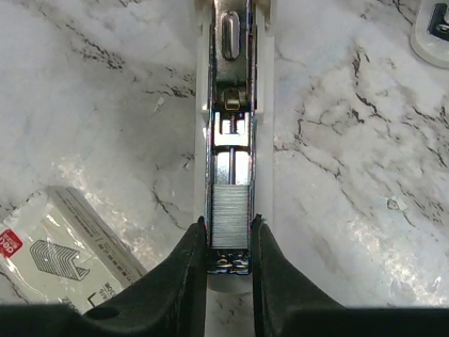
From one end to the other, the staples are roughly 2.1 cm.
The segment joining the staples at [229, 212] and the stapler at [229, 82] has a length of 4.2 cm.
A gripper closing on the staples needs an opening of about 1.2 cm.
